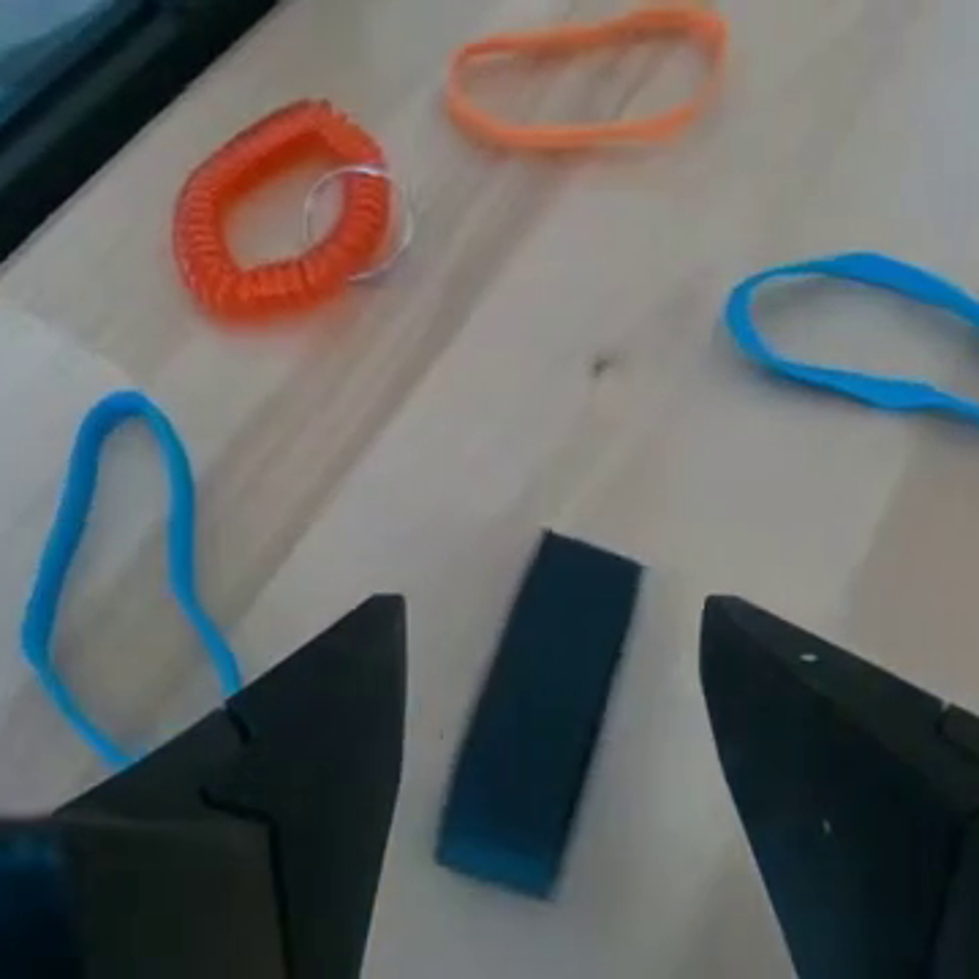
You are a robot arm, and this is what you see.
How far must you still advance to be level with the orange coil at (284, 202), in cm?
roughly 11.2 centimetres
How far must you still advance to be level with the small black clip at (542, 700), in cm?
roughly 2.5 centimetres
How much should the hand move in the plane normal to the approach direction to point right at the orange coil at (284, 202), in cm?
left: 5.6 centimetres, up: 4.5 centimetres
